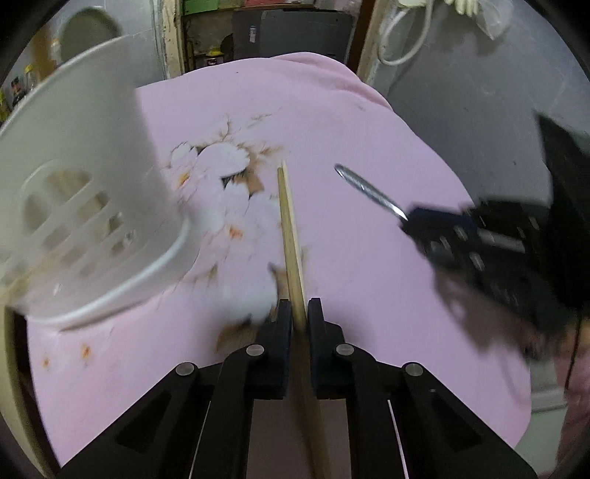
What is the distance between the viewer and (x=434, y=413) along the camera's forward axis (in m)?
0.043

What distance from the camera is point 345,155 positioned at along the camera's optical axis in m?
0.197

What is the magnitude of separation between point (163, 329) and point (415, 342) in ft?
0.508

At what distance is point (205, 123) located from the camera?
200mm

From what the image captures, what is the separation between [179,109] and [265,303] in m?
0.254

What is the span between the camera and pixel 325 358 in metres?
0.080

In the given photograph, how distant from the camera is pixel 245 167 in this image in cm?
17.5

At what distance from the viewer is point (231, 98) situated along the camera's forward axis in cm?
22.9

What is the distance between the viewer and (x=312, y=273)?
0.139 meters

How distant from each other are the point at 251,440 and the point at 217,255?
0.113 metres

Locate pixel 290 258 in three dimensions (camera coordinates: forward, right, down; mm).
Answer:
(139, -4, 6)

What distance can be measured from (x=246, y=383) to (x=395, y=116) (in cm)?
33.2

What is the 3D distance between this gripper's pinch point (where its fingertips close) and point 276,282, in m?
0.019

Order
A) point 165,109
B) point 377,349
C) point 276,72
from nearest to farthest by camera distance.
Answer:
point 377,349, point 165,109, point 276,72

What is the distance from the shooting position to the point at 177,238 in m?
0.114

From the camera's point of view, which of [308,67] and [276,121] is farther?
[308,67]

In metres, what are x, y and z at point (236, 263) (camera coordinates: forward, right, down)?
(0.133, -0.036, 0.009)

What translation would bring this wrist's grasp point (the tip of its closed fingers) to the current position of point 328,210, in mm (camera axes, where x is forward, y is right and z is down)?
(33, 24, -63)

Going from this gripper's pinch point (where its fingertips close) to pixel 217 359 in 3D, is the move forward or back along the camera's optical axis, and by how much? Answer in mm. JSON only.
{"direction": "back", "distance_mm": 25}

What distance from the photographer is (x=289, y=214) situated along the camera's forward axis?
0.155m

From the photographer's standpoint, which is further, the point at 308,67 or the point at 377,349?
the point at 308,67

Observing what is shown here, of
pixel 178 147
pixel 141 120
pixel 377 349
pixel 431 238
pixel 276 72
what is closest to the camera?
pixel 141 120

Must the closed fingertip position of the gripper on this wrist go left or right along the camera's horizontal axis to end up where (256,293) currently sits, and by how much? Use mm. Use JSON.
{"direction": "left", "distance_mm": 23}

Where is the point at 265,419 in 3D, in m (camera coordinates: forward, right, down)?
(0.094, -0.016, 0.090)

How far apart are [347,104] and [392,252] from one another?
213 mm

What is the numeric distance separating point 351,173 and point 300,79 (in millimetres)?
205
